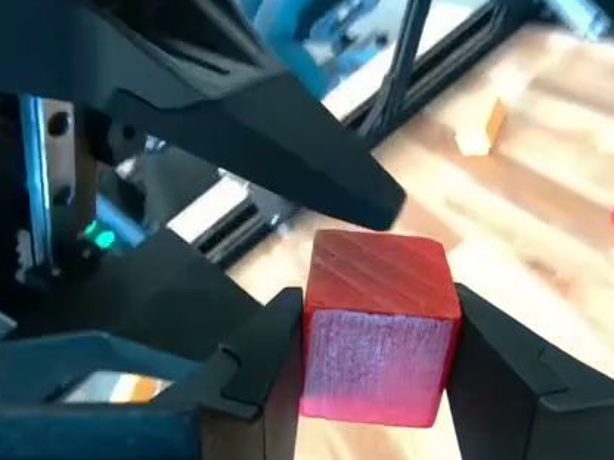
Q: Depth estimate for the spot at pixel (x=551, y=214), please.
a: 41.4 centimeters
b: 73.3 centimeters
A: a
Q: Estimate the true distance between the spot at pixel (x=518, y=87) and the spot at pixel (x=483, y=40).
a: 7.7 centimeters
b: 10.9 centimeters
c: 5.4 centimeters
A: b
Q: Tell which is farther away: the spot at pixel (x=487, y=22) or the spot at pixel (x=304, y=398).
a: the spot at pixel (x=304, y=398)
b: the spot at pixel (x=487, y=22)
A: b
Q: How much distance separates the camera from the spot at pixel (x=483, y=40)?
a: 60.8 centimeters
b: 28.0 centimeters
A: a
